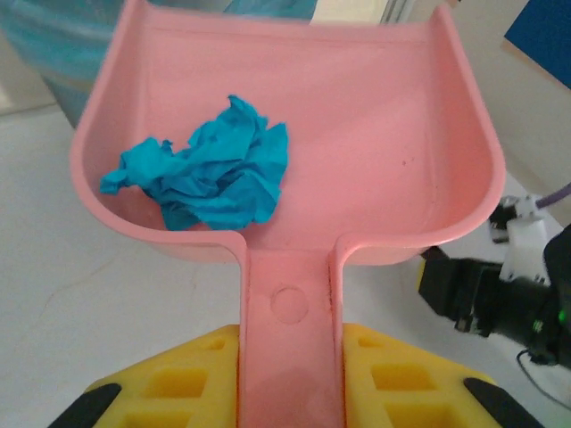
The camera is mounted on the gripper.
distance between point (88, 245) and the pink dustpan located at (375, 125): 0.41 metres
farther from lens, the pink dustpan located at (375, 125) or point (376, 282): Point (376, 282)
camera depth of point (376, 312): 0.44 metres
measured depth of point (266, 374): 0.08 metres
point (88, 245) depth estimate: 0.43 metres
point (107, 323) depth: 0.39 metres
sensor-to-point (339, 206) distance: 0.14 metres
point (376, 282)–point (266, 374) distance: 0.41 metres
